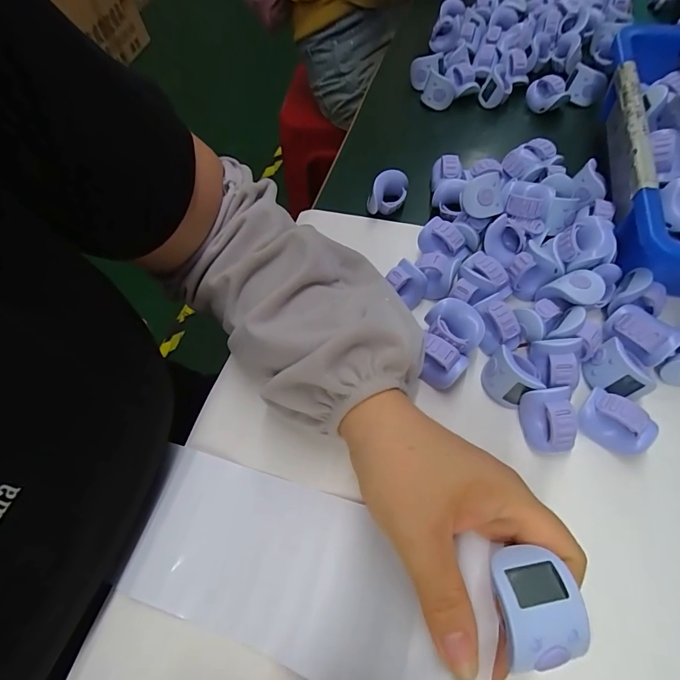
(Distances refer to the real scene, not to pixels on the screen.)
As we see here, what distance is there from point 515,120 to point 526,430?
0.36 m

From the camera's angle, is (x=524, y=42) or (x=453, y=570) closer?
(x=453, y=570)

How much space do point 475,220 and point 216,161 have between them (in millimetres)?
194

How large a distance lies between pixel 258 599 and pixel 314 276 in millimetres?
192

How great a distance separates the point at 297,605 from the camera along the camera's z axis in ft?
0.69

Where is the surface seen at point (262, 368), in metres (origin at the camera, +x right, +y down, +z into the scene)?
(-0.049, 0.018, 0.241)

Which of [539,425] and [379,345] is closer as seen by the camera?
[379,345]

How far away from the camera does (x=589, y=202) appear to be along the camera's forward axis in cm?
30.8

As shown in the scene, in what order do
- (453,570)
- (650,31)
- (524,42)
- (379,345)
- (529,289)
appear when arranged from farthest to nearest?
(524,42)
(650,31)
(529,289)
(379,345)
(453,570)

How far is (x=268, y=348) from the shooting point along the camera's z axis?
0.736 feet

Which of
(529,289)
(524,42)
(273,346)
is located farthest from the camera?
(524,42)

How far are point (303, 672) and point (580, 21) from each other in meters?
0.63

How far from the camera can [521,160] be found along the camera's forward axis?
12.65 inches

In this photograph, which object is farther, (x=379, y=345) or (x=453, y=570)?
(x=379, y=345)

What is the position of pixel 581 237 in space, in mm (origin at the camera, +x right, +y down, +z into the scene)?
(178, -76, 268)

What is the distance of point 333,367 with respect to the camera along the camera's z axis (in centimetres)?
19.6

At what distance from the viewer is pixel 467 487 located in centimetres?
16.1

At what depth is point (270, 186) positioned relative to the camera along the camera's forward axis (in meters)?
0.28

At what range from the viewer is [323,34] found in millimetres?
734

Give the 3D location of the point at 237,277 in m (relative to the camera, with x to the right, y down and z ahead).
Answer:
(-0.065, -0.040, 0.244)

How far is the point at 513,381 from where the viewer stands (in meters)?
0.23

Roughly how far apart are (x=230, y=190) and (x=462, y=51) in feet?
1.17

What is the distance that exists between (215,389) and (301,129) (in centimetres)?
81.7
